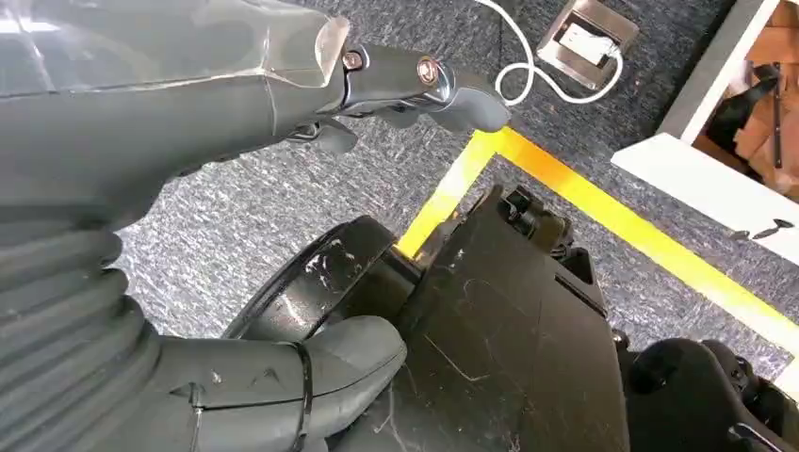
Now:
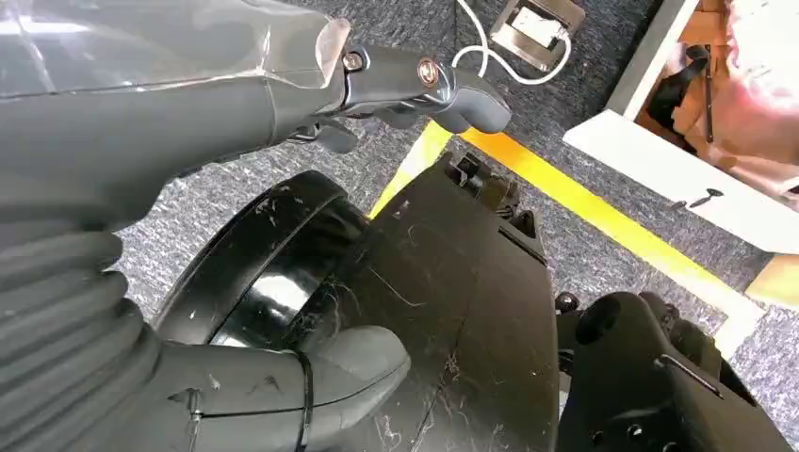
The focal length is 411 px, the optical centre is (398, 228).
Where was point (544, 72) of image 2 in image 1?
[593, 90]
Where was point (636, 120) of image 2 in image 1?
[694, 143]
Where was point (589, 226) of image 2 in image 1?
[637, 252]
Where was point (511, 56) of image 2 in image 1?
[558, 73]
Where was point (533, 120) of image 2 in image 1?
[580, 139]
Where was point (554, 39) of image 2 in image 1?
[604, 56]
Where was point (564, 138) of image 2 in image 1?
[613, 160]
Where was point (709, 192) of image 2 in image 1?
[777, 223]
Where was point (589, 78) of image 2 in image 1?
[641, 97]
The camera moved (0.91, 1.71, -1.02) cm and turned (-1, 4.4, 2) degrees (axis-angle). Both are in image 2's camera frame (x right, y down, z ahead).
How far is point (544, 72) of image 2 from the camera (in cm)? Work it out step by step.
Same point in image 1: (593, 90)
Lens distortion: small
Corrected for the turn = (593, 90) rotated by (1, -4.4, -2) degrees = (552, 81)
Disparity in y = 81 − 72 = 9 px, too small to triangulate
Depth by eye ≈ 64.5 cm
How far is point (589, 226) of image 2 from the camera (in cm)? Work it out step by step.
Same point in image 1: (637, 252)
Lens distortion: small
Corrected for the turn = (637, 252) rotated by (1, -4.4, -2) degrees = (597, 237)
Disparity in y = 237 − 226 = 11 px
Pixels from centre = 237 − 228 = 9 px
Depth = (focal length × move down − pixels from centre × move ahead) / disparity = (411 × 1.71 − 9 × (-1.02)) / 11 = (702.81 − (-9.18)) / 11 = 711.99 / 11 = 64.7 cm
